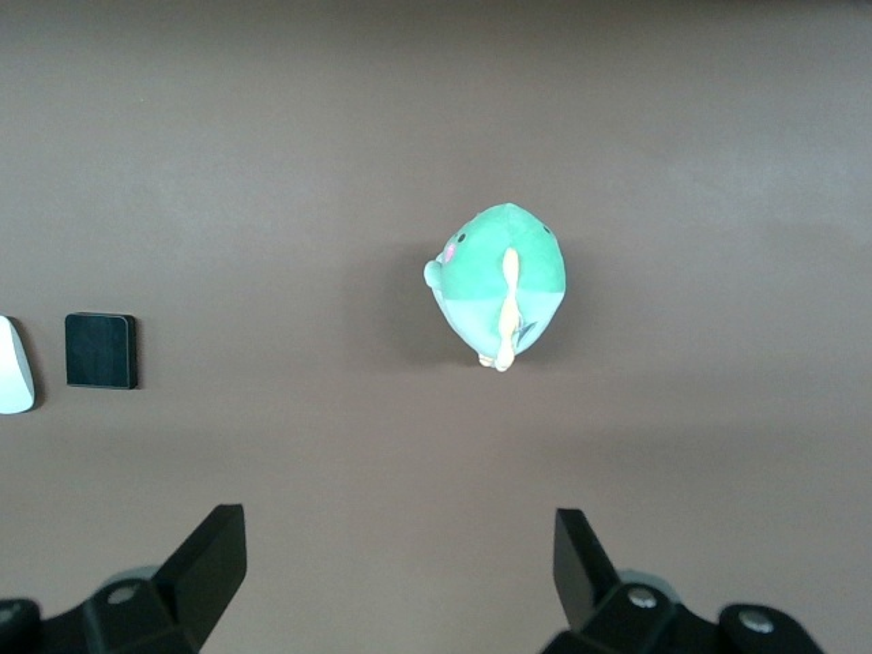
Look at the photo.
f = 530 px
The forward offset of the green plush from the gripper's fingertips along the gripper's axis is 25.6 cm.
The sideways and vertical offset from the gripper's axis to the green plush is 5.9 cm to the right and 7.2 cm up.
